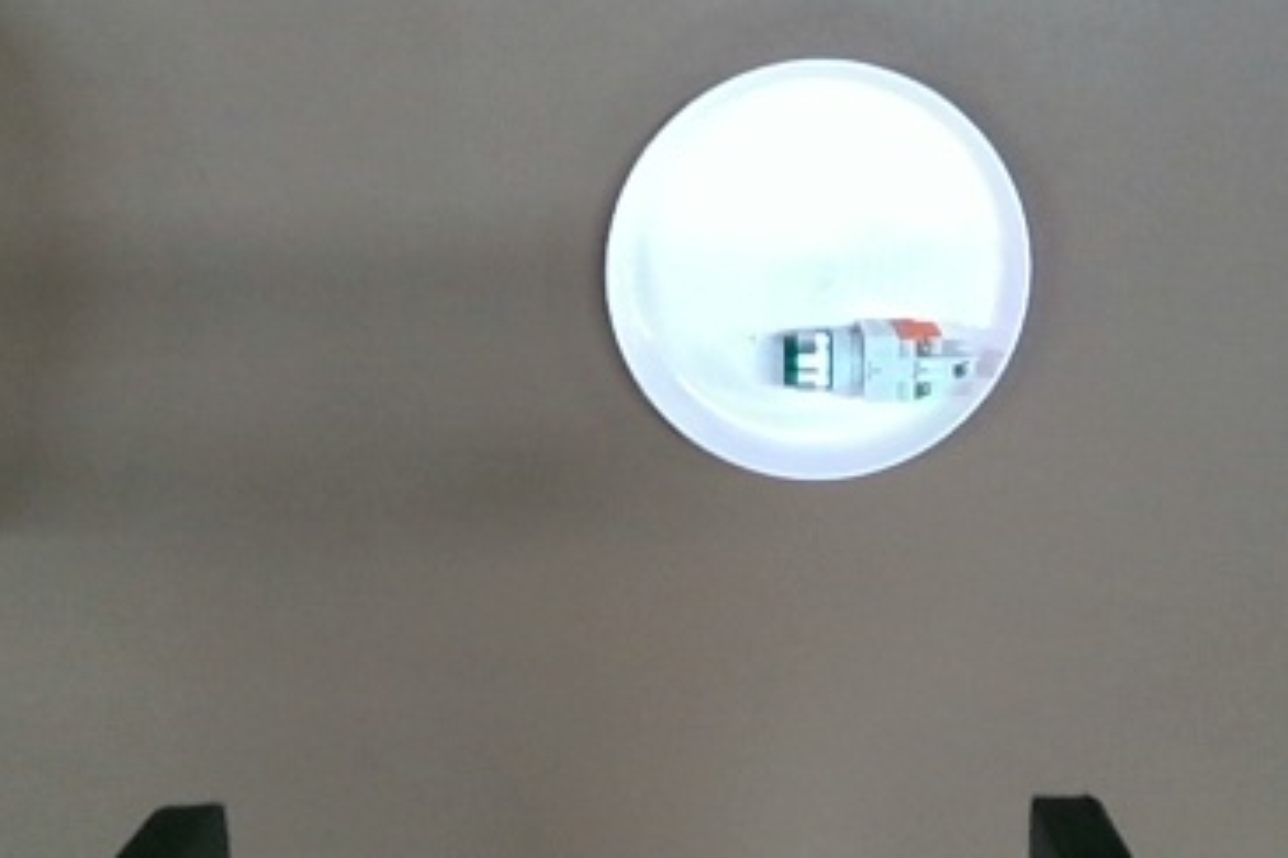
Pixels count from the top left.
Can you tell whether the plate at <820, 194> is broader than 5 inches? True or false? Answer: True
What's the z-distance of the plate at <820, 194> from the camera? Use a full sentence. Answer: The plate at <820, 194> is at a depth of 23.5 inches.
